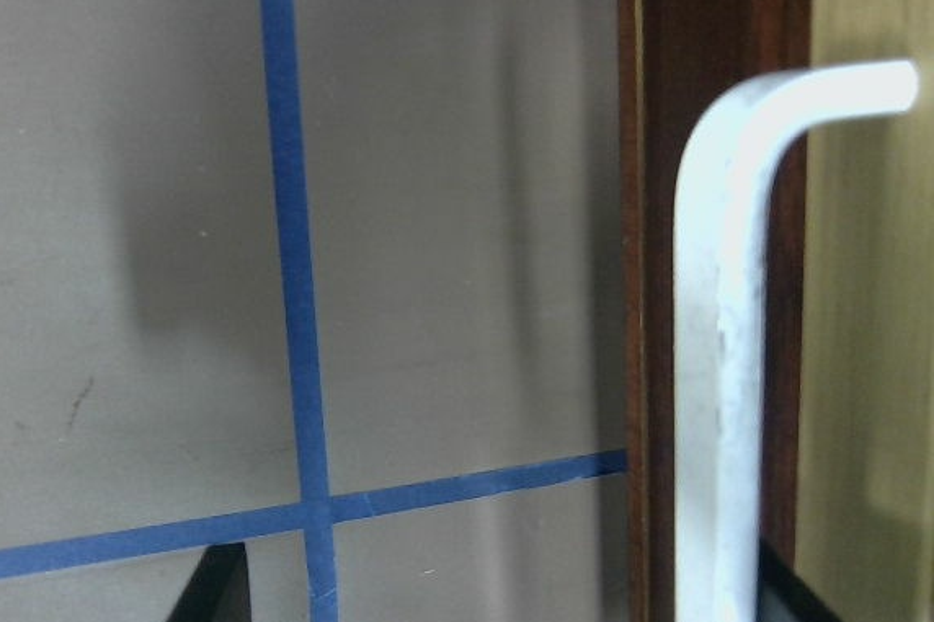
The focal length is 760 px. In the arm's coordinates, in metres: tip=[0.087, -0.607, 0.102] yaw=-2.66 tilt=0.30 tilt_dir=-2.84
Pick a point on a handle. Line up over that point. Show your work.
Handle: pixel (743, 134)
Going straight down, the gripper lands at: (365, 402)
Gap right in the image ≈ 0.037 m
Gap up in the image ≈ 0.086 m
Image right, in the arm's axes = (cos(yaw), sin(yaw)) = (cos(-2.66), sin(-2.66)) = (-0.886, -0.463)
Image up, in the arm's axes = (-sin(yaw), cos(yaw)) = (0.463, -0.886)
Move = gap right · image right + gap up · image up = 0.037 · (-0.886, -0.463) + 0.086 · (0.463, -0.886) = (0.007, -0.093) m
Goal = tip + move = (0.087, -0.607) + (0.007, -0.093) = (0.094, -0.700) m
Length of the move = √(0.007² + (-0.093)²) = 0.093 m
Lined up before moving (within 0.02 m)? 0.093 ≥ 0.02, so no
